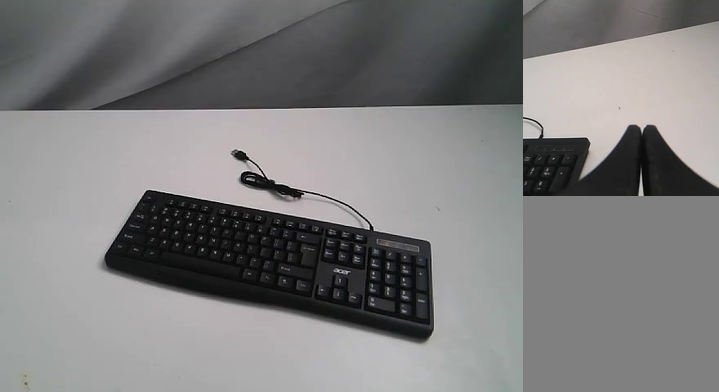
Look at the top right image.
the keyboard located at <527, 169> up/down offset (gripper frame) (cm; positive means down) ... 14.3
depth of the keyboard located at <527, 169> (cm) ... 32.9
the keyboard located at <527, 169> lateral offset (cm; count right as positive) ... -14.4
